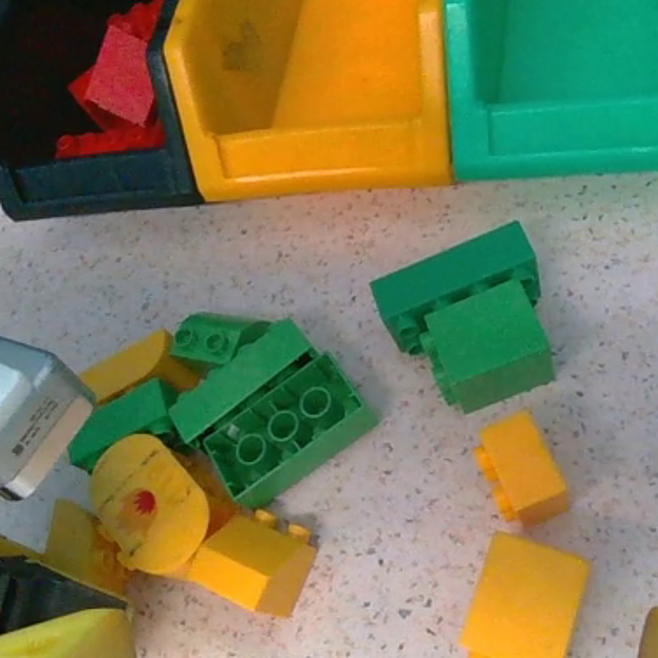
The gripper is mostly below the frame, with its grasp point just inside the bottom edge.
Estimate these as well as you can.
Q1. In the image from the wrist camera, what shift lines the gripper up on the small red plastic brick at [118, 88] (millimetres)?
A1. 136 mm to the left; 58 mm up

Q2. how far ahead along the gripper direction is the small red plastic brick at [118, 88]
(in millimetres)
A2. 315 mm

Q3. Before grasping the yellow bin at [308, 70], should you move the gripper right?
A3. nope

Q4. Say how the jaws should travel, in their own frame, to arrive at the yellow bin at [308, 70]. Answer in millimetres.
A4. 39 mm to the left; 65 mm up; 345 mm forward

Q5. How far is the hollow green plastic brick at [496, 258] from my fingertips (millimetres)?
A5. 196 mm

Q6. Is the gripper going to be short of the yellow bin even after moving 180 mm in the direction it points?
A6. yep

